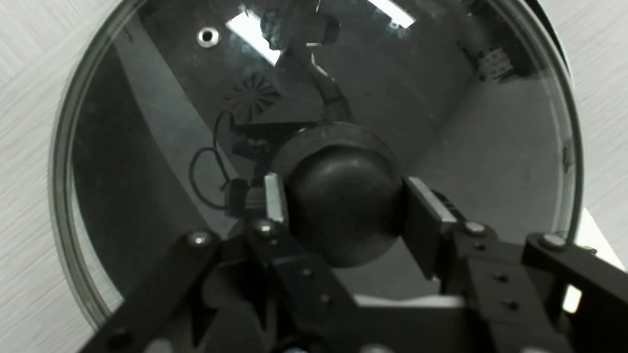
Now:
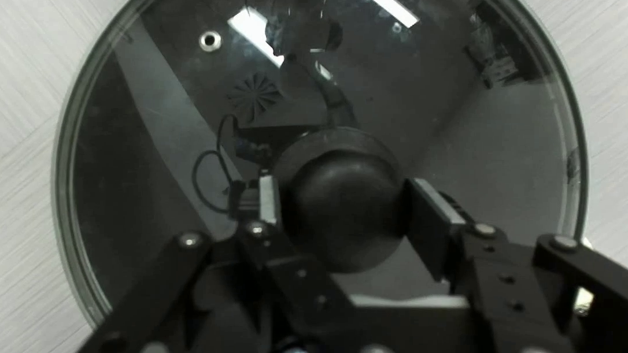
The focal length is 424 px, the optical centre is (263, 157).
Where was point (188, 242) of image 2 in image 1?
on the gripper
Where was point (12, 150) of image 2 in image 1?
out of view
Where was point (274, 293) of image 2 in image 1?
on the gripper
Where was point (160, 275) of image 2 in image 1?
on the gripper
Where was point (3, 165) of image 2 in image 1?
out of view
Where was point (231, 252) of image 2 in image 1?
on the gripper
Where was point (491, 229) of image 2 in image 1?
on the gripper
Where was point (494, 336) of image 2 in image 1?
on the gripper
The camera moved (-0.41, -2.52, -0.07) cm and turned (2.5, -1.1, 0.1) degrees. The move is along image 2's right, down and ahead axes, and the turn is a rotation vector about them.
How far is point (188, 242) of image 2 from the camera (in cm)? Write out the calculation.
Same point in image 1: it moves with the camera, so can't triangulate
Estimated depth: about 11.6 cm
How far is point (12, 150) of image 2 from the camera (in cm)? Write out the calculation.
Same point in image 1: out of view, so can't triangulate
Estimated depth: about 31.0 cm
